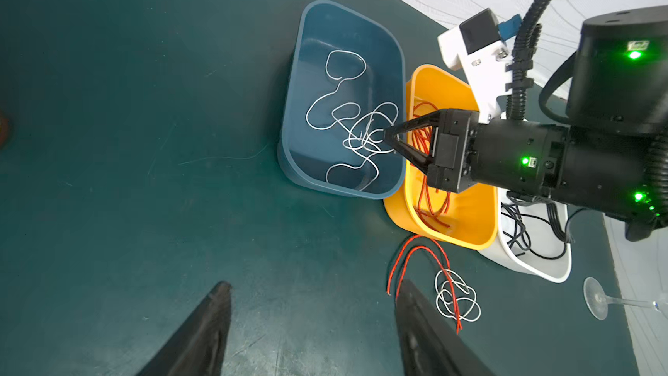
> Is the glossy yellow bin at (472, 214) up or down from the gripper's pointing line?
For pointing at the glossy yellow bin at (472, 214), the required vertical shift in the gripper's frame is down.
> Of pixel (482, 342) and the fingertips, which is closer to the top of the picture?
The fingertips are closer to the top edge than pixel (482, 342).
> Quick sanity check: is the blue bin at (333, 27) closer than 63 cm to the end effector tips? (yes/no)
yes
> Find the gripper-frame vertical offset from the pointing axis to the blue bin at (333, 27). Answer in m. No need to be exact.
The TCP, moving up or down in the gripper's frame to center on the blue bin at (333, 27), needs to go 0.07 m up.
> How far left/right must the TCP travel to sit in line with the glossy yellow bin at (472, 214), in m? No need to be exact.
Relative to the jaws, the side-to-side position of the glossy yellow bin at (472, 214) is 0.24 m right.
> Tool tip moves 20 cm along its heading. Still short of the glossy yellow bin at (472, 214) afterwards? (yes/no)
yes
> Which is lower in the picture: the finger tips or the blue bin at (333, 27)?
In the picture, the finger tips appear lower than the blue bin at (333, 27).
